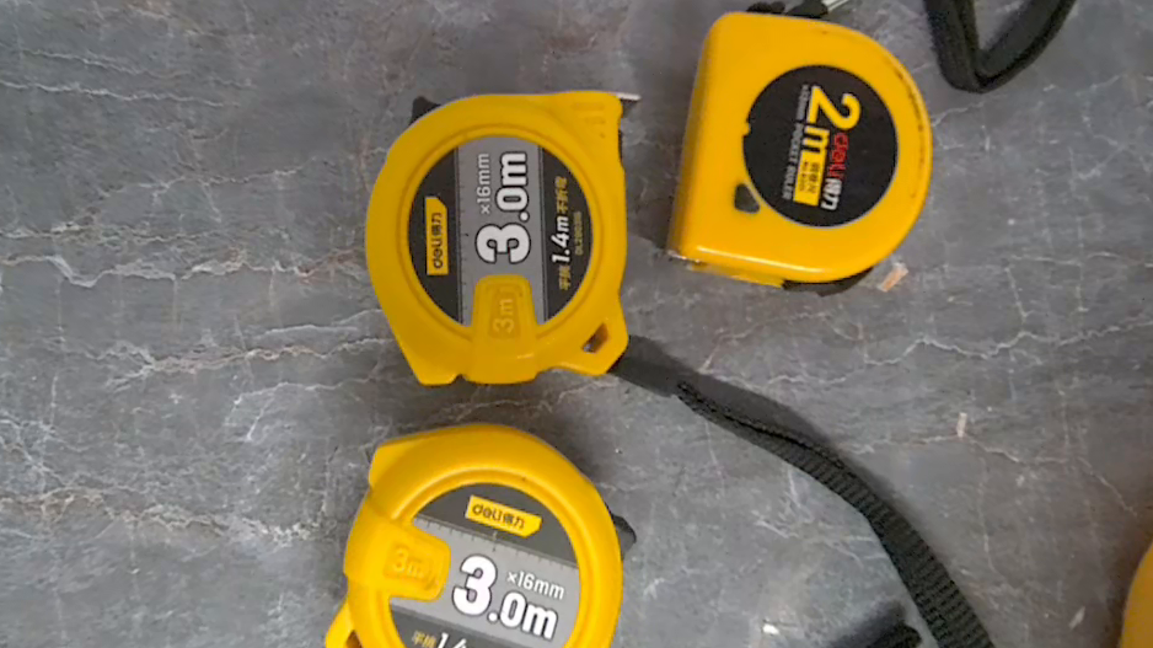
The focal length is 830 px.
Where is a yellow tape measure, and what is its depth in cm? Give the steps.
Pixel: (476, 619)
Opposite edges: (349, 537), (617, 617)
Size in the image = √((617 − 349)² + (617 − 537)²) = 280 px
True size ≈ 5.9 cm
Distance from the camera = focal length × true size / size in the image = 830 × 5.9 / 280 = 17.5 cm
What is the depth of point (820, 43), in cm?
19.1
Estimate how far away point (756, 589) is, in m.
0.21
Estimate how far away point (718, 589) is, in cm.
20.6
